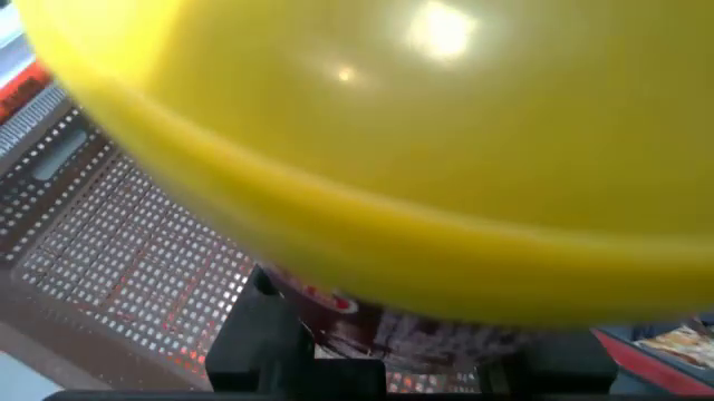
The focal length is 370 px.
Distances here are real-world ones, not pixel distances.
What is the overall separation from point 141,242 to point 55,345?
0.426 ft

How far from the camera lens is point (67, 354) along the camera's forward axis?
0.342m

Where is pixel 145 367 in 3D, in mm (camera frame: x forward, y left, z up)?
(359, 210, -161)

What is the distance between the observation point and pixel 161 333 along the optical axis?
0.387 m

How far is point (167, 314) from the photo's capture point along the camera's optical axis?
39.7 centimetres

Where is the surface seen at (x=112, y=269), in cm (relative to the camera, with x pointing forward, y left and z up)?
(42.0, 28.4, -7.4)

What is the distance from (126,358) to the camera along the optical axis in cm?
36.0

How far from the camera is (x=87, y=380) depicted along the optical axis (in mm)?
324

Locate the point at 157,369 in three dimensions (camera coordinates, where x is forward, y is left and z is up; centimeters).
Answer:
(36.1, 19.9, -16.5)

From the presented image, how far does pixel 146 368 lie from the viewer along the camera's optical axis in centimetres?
35.8

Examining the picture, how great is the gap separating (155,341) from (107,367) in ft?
0.159

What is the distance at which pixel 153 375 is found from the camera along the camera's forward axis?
1.156 feet

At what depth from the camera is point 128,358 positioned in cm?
36.1

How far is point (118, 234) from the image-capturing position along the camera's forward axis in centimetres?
43.5
